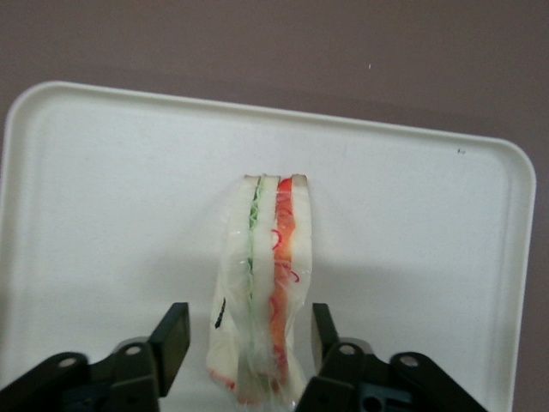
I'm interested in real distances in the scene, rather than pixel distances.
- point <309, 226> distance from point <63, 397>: 5.5 inches
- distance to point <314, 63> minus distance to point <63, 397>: 5.9 inches
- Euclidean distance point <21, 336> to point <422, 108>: 13.1 inches
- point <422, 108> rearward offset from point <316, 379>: 6.4 inches
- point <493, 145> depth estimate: 9.9 inches
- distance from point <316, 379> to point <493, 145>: 9.5 inches
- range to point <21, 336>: 9.0 inches
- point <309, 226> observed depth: 7.9 inches
